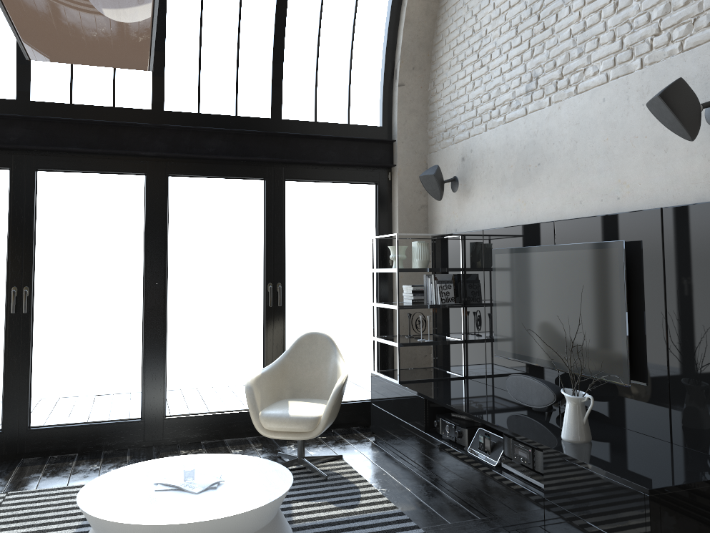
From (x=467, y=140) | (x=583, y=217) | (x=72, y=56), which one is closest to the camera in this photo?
(x=72, y=56)

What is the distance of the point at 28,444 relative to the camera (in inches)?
196

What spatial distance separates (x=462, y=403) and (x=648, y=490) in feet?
5.52

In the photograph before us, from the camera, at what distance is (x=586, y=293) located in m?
3.64

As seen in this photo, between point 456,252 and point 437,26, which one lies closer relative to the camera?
point 456,252

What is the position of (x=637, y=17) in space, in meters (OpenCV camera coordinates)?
(1.57, -1.38, 3.42)

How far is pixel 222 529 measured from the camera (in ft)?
9.79

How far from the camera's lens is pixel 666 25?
3.24 m

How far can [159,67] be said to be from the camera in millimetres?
5241

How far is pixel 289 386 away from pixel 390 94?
2.87 meters

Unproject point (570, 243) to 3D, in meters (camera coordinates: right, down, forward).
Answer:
(1.32, -0.14, 3.87)

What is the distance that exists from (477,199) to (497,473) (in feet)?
7.45

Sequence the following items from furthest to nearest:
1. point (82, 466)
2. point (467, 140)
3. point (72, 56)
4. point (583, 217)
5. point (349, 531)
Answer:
point (467, 140) → point (82, 466) → point (583, 217) → point (349, 531) → point (72, 56)

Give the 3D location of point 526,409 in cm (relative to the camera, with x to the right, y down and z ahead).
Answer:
(106, 88, 397)

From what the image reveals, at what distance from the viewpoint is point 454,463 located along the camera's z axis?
4.05 meters

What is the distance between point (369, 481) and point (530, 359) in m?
1.36

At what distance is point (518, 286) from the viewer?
14.1 ft

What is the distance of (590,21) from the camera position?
3774 mm

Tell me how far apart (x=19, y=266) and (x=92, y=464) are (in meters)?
1.61

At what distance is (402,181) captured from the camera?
5.87 meters

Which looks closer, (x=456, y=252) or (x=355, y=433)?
(x=456, y=252)

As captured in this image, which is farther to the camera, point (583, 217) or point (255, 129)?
point (255, 129)

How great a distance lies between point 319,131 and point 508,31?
191 cm
